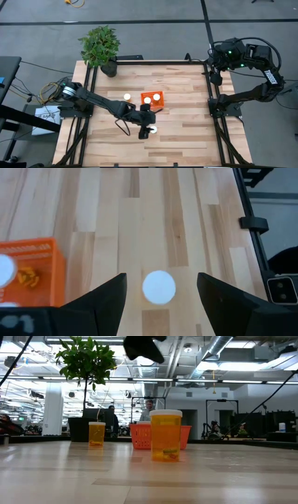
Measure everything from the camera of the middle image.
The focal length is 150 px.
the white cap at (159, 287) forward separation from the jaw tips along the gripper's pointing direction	78 mm.
